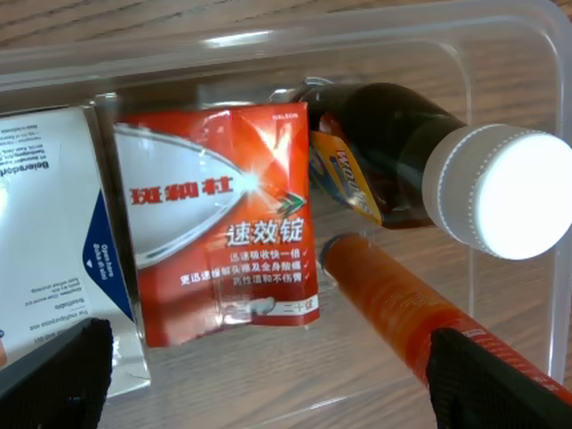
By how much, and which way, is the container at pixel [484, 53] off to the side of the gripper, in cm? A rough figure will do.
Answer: right 11
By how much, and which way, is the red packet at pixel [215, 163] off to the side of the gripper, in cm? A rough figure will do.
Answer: left 2
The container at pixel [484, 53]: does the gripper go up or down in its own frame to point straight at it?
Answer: up
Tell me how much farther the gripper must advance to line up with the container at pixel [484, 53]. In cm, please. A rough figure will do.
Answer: 15
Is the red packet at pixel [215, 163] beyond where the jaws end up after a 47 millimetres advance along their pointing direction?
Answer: Yes.
